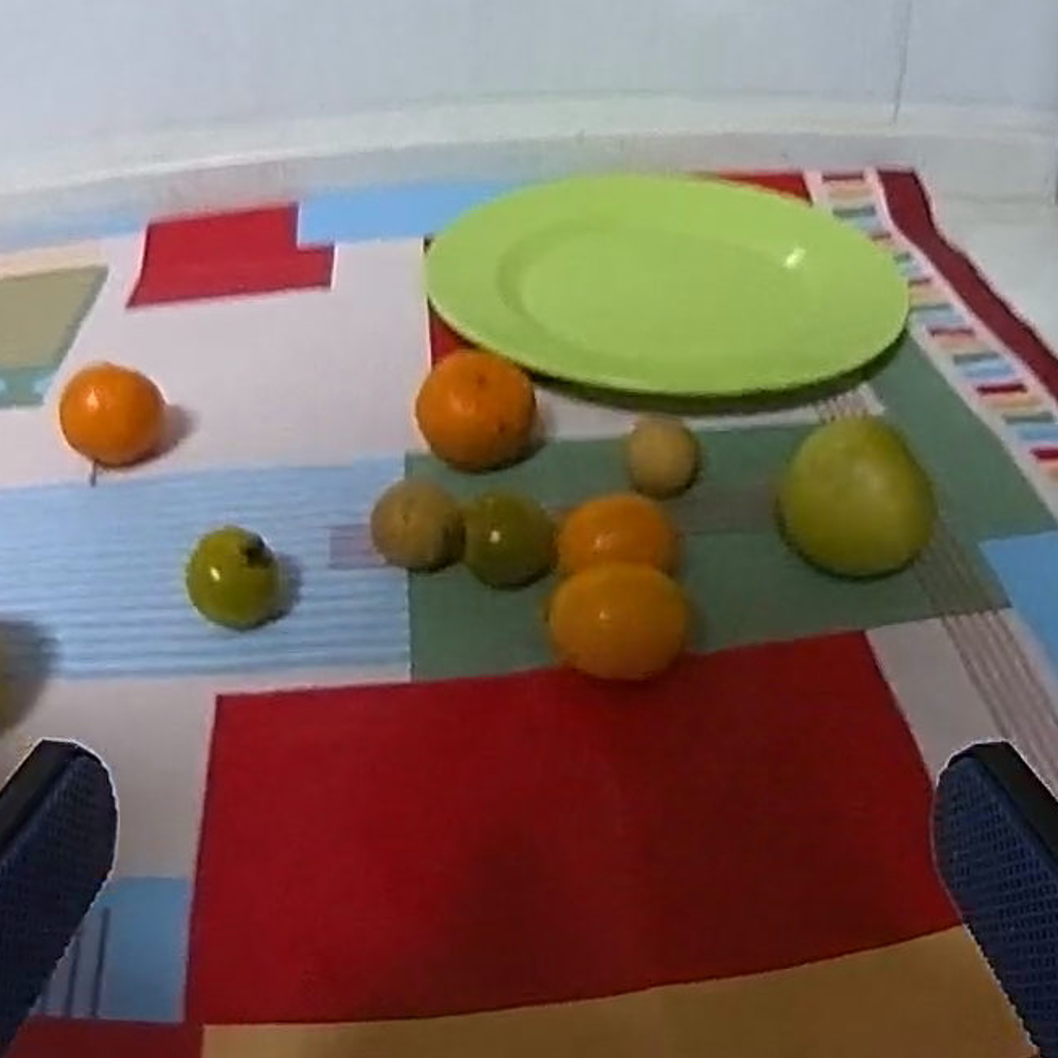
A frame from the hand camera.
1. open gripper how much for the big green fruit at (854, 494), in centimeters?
4.9
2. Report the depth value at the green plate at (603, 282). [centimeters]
46.1
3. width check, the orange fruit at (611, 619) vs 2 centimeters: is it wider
Yes
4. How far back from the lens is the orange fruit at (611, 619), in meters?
0.258
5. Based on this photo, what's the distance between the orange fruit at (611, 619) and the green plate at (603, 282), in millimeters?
237
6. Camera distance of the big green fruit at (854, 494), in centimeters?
28.0
